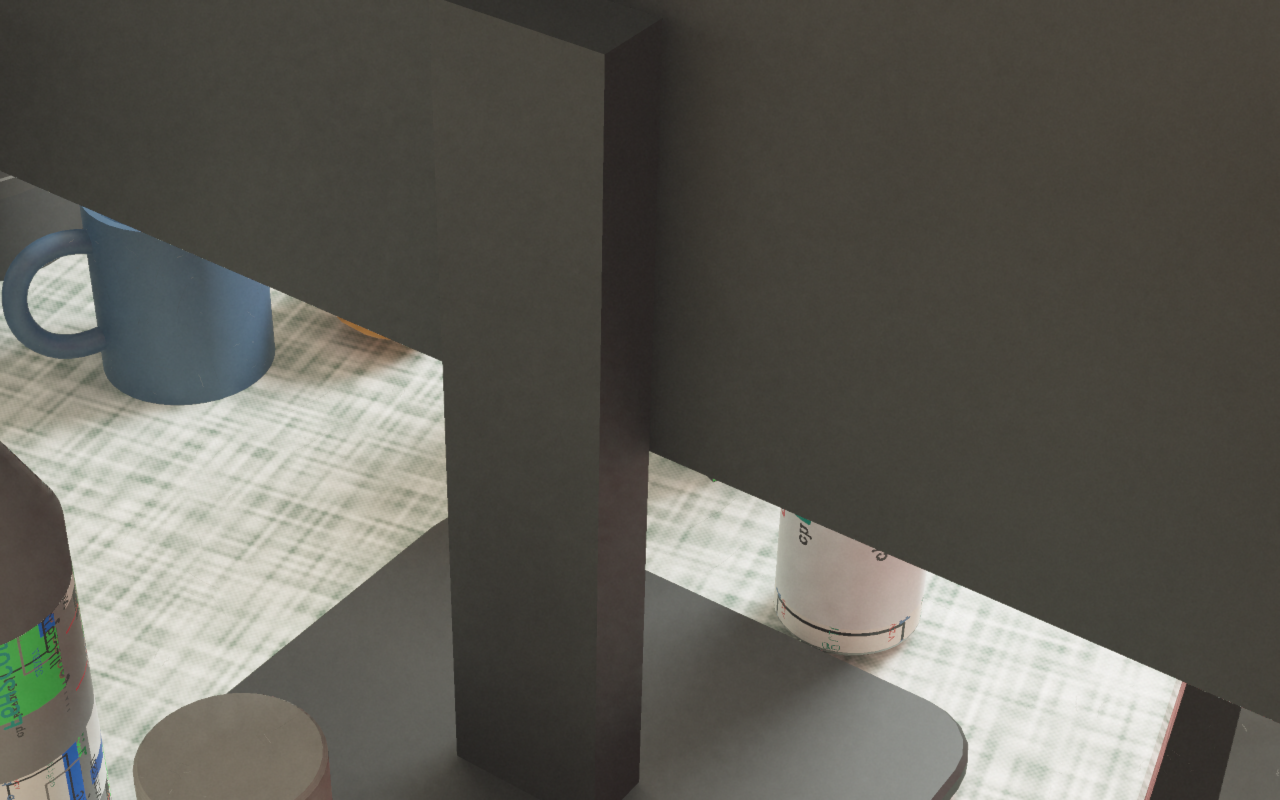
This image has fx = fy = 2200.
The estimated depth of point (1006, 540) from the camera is 0.57 m.
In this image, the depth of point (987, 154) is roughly 0.52 m.
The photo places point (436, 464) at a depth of 0.86 m.
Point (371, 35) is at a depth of 0.62 m.
